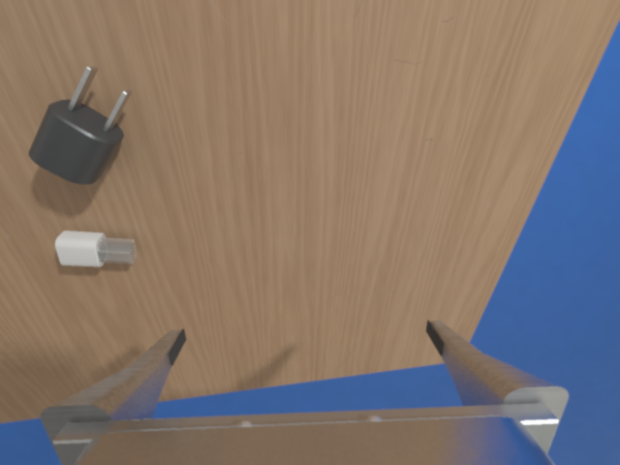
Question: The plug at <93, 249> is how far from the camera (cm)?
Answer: It's roughly 15.1 cm from the lens.

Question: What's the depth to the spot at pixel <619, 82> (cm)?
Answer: I'd estimate 94.5 cm.

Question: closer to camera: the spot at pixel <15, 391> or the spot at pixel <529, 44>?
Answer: It's the spot at pixel <529, 44>.

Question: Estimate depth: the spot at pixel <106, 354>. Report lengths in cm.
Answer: Roughly 20.9 cm.

